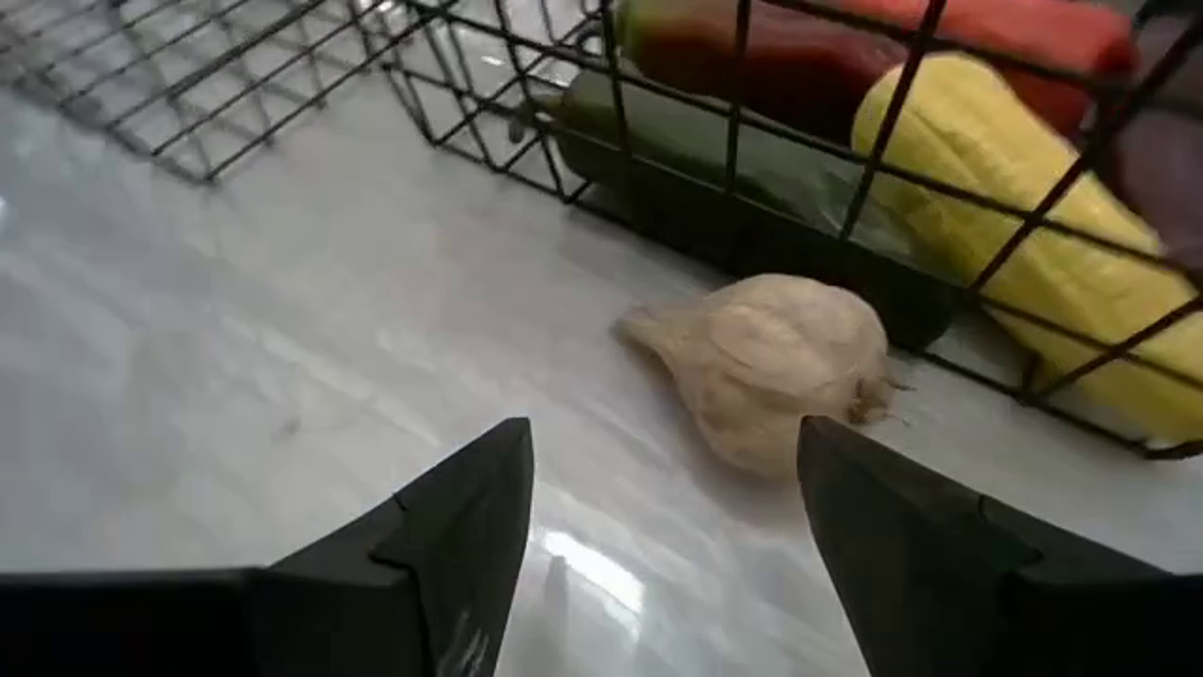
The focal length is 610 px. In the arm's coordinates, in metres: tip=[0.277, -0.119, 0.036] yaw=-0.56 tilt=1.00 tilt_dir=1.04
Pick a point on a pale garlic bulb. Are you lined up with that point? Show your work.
Pale garlic bulb: pixel (771, 363)
Spot straight below the gripper: (656, 538)
Gap right in the image ≈ 0.027 m
Gap up in the image ≈ 0.029 m
Image right, in the arm's axes = (cos(yaw), sin(yaw)) = (cos(-0.56), sin(-0.56)) = (0.847, -0.531)
Image up, in the arm's axes = (-sin(yaw), cos(yaw)) = (0.531, 0.847)
Move = gap right · image right + gap up · image up = 0.027 · (0.847, -0.531) + 0.029 · (0.531, 0.847) = (0.038, 0.010) m
Goal = tip + move = (0.277, -0.119) + (0.038, 0.010) = (0.315, -0.109) m
Distance to move = √(0.038² + 0.010²) = 0.039 m
Lined up (within 0.02 m)? 0.039 ≥ 0.02, so no
